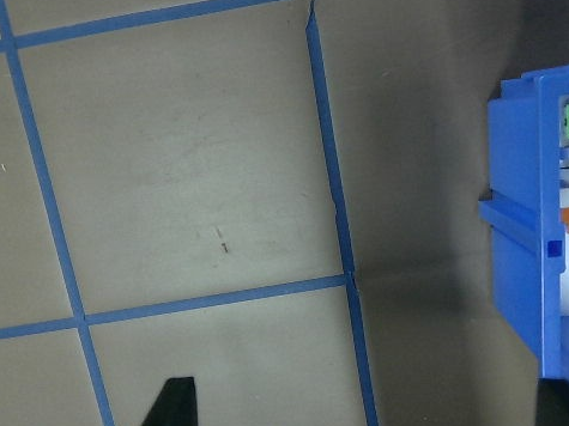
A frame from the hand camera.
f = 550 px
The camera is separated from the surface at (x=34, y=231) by 48.2 centimeters.
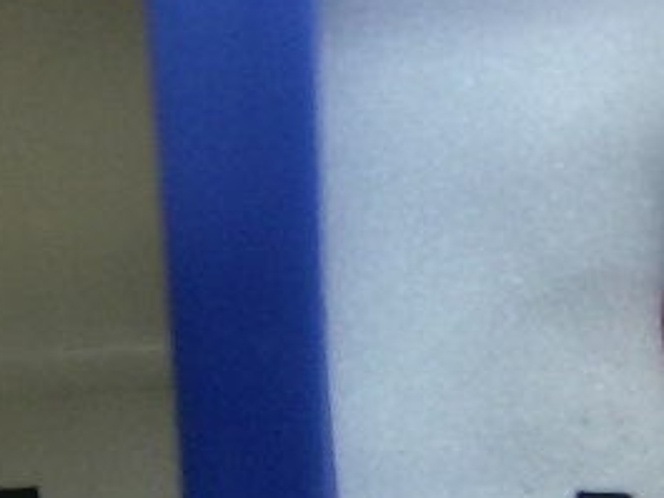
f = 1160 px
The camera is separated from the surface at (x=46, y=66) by 21.1 centimeters.
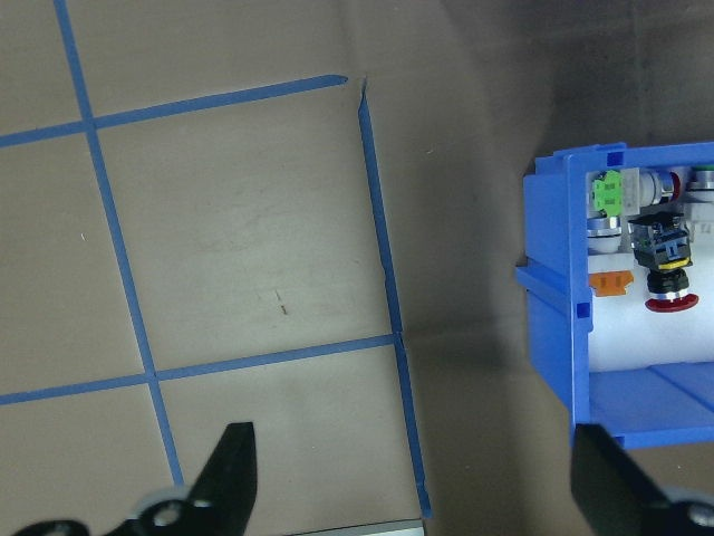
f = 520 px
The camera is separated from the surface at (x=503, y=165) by 45.3 centimeters.
